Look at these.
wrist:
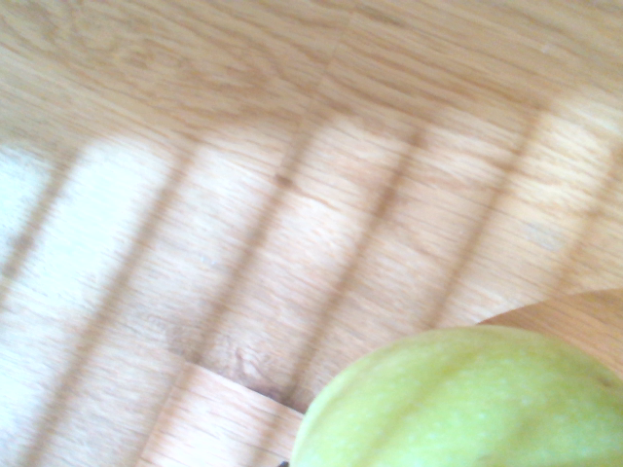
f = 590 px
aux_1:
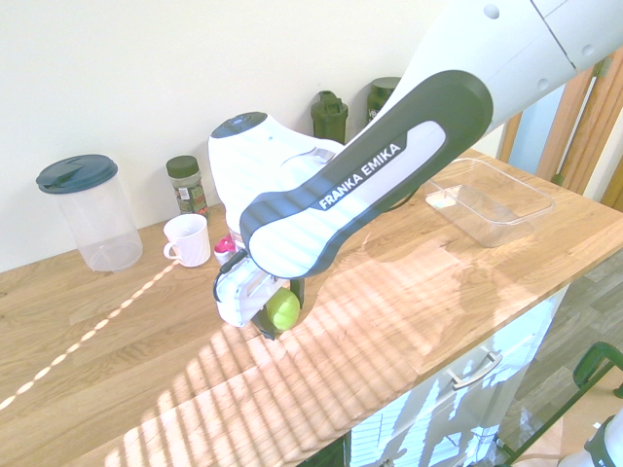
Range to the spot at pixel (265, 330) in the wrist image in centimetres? 16.3 centimetres
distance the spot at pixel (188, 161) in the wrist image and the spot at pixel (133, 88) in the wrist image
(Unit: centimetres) 2.5 centimetres
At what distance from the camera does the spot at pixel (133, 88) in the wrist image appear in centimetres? 16.3 centimetres
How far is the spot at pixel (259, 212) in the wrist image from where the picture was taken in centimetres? 16.3 centimetres
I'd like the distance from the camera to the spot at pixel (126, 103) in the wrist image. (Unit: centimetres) 16.3 centimetres
